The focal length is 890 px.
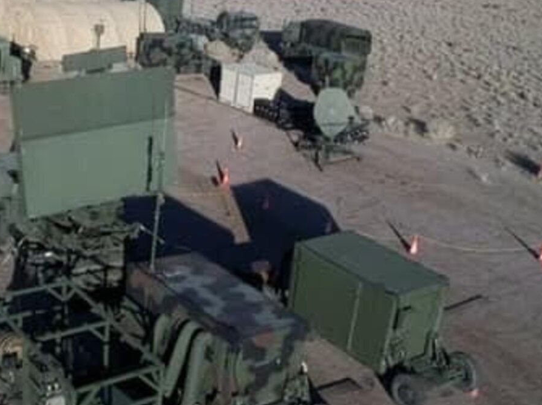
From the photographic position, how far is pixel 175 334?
14.6 metres

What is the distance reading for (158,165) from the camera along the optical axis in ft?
62.4

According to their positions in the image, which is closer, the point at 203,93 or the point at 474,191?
the point at 474,191

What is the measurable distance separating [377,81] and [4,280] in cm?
2429

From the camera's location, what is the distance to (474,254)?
75.9 feet

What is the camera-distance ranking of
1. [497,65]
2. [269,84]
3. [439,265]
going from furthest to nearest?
[497,65] → [269,84] → [439,265]

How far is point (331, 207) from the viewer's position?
82.8 feet

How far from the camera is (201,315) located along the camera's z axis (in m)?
14.4

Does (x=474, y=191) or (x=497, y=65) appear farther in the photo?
(x=497, y=65)

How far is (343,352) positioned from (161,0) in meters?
29.3

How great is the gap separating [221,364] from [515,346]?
7.67 meters

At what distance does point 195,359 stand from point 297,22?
108ft

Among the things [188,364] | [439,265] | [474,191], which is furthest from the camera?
[474,191]

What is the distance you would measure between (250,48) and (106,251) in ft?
85.4

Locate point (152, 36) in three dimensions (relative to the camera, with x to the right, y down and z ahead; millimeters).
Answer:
(-4939, -6879, 36829)

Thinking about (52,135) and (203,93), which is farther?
(203,93)

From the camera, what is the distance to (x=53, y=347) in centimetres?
1495

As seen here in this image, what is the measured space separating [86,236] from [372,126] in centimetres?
1699

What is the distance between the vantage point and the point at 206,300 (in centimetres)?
1497

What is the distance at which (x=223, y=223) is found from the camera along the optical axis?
77.1ft

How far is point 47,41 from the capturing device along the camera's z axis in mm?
36198

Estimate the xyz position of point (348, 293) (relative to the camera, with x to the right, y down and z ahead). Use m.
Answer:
(1.44, 1.71, 16.89)

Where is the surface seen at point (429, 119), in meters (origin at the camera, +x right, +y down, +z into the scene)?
(5.88, -3.08, 34.61)
